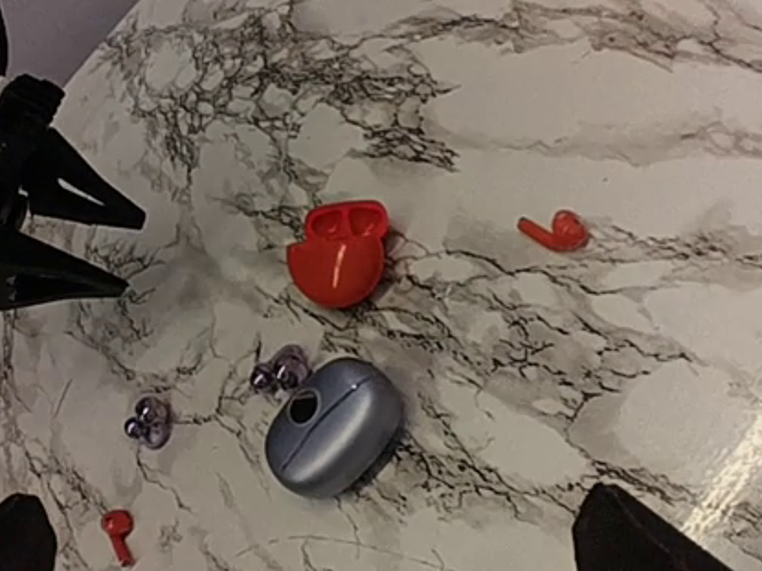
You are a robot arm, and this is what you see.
With respect to the fingers, the grey rounded case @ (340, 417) is located on the right.
Relative to the camera, the grey rounded case sits at a depth of 242 mm.
